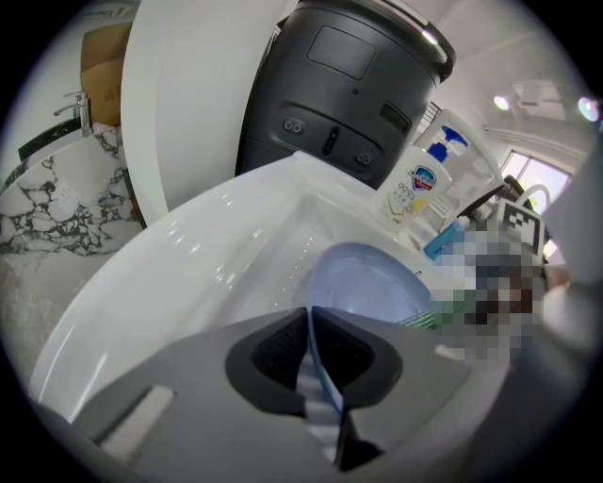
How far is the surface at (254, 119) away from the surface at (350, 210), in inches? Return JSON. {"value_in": 15.1}
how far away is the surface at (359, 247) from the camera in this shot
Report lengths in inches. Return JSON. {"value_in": 7.8}
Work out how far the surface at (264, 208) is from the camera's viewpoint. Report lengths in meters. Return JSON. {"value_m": 0.139}
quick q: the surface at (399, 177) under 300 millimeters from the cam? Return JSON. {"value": true}
